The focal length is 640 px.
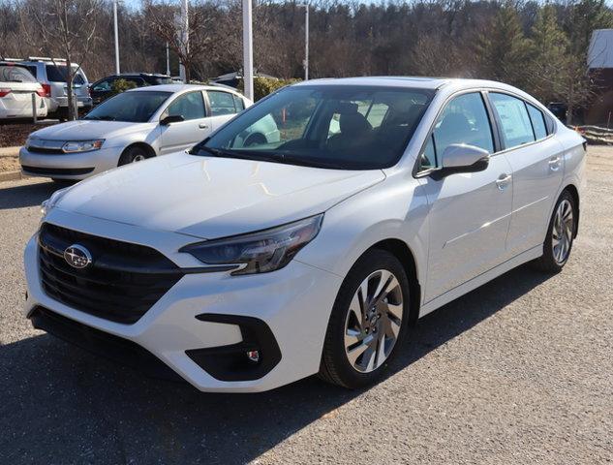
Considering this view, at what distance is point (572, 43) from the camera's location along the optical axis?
152ft

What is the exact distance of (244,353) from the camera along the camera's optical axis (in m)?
2.90

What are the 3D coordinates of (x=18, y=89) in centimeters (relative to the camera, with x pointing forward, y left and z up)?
(1565, 701, 348)

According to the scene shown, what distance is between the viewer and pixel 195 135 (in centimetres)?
982

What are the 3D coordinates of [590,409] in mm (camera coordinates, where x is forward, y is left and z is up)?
(3426, -1513, -942)

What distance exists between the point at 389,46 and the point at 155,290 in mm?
76956

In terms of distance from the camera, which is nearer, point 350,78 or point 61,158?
point 350,78

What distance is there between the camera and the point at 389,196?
11.4ft

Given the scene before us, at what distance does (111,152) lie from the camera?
8.76 meters

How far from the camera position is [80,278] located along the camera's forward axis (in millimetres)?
3061

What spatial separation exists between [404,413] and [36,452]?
177cm

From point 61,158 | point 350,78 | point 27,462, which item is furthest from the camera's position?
point 61,158

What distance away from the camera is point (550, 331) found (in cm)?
444

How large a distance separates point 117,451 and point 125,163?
6550mm

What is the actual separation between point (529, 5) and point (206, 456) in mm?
78328

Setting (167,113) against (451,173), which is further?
(167,113)

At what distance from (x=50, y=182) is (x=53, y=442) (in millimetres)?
7809

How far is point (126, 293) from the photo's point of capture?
2.93m

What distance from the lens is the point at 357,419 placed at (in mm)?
3227

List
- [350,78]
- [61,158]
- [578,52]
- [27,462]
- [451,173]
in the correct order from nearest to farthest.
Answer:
[27,462] < [451,173] < [350,78] < [61,158] < [578,52]

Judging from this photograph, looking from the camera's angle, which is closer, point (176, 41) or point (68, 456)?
point (68, 456)

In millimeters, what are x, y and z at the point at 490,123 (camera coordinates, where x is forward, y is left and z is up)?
(4605, -1319, 781)

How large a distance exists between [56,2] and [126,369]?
1375cm
